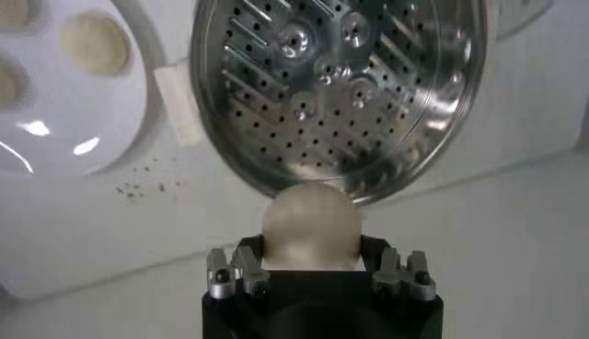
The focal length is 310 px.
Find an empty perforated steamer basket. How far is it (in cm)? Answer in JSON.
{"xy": [230, 83], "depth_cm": 35.4}
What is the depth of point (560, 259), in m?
0.43
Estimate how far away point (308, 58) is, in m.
0.36
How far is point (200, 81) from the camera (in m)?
0.29
